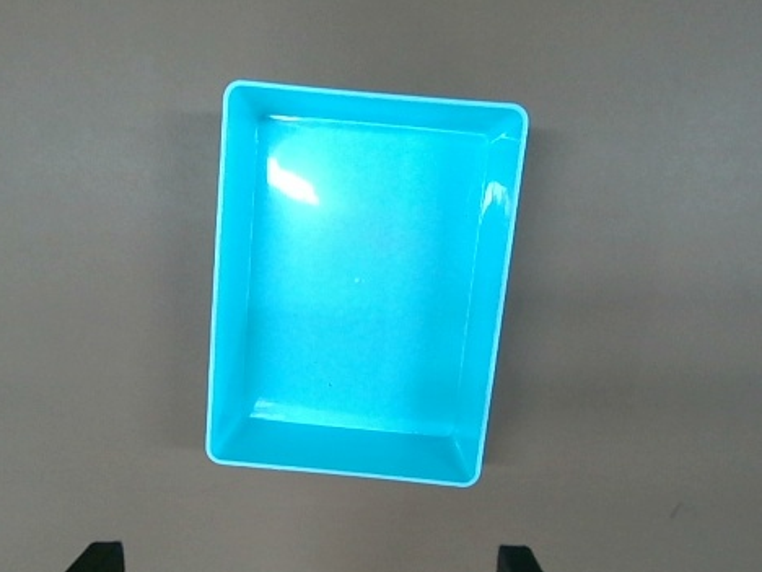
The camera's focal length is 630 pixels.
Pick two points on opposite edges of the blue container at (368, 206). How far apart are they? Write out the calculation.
Actual span ≈ 32.3 cm
Edge pixels: (344, 474), (377, 94)
Span in pixels = √((377 - 344)² + (474 - 94)²) = 381 px
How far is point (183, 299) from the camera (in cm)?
63.0
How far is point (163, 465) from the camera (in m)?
0.665
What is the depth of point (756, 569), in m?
0.676
